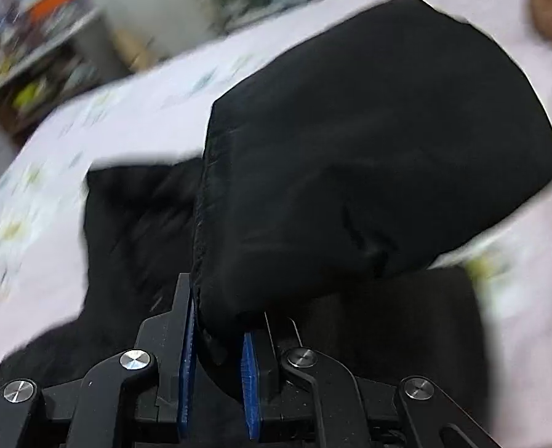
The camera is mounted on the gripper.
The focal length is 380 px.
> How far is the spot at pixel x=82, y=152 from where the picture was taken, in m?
0.811 m
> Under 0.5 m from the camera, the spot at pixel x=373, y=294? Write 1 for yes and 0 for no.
1
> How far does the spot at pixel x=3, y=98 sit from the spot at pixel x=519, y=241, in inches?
84.3 in
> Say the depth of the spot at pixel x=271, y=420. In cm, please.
7.0 cm
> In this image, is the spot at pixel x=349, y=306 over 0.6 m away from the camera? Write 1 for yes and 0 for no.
0
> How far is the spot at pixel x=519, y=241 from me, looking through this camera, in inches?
12.6 in
